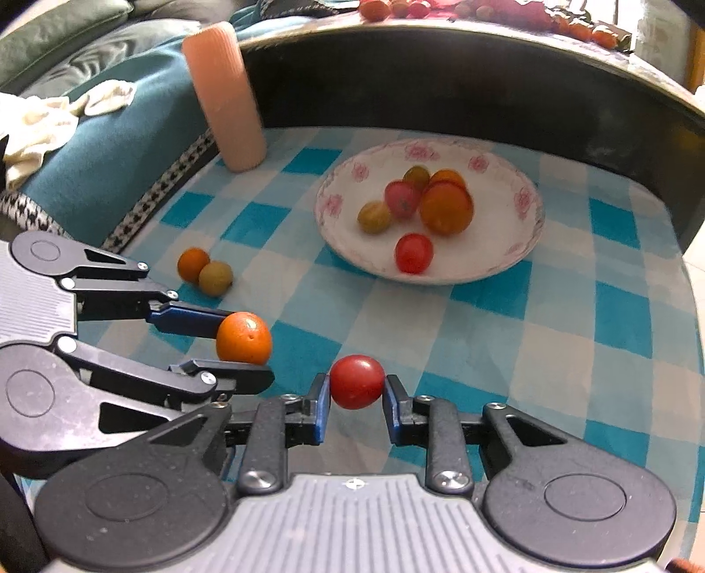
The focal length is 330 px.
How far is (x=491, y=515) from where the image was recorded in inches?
1.64

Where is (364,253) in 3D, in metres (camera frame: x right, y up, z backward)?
(0.008, 0.040, -0.243)

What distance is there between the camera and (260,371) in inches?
6.13

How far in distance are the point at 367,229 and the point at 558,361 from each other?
0.562 feet

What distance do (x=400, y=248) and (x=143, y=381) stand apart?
0.172m

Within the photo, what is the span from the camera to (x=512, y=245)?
0.720 ft

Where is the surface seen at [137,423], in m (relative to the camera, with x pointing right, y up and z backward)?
(-0.072, -0.039, -0.087)

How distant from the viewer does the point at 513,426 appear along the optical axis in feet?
0.252

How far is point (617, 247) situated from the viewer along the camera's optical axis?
21.9 centimetres

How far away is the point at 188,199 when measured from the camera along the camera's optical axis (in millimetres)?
349

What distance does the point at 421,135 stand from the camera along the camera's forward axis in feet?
1.121

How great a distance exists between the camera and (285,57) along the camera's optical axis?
0.312m

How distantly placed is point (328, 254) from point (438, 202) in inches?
3.82

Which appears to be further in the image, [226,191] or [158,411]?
[226,191]

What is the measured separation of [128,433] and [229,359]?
3.33 inches

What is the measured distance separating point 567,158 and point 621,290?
175mm

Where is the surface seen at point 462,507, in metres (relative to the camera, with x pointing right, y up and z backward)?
(0.018, -0.033, -0.044)

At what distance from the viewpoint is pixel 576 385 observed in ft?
0.558

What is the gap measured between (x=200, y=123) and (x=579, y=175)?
46.2 cm

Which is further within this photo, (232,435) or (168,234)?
(168,234)

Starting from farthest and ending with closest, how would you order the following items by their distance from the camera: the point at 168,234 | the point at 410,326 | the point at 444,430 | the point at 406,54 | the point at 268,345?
the point at 168,234 → the point at 406,54 → the point at 410,326 → the point at 268,345 → the point at 444,430

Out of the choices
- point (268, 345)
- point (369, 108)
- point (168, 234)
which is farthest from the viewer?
point (369, 108)

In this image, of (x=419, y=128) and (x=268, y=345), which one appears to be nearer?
(x=268, y=345)
